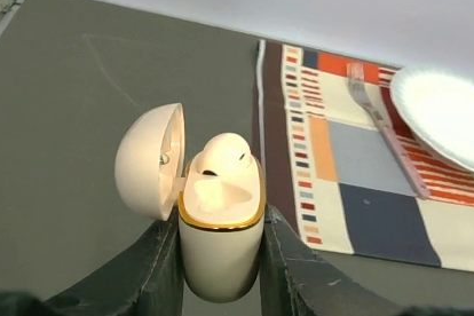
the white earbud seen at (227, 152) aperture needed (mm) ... 15
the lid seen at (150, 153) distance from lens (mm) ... 114
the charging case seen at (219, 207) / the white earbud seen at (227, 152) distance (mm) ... 21
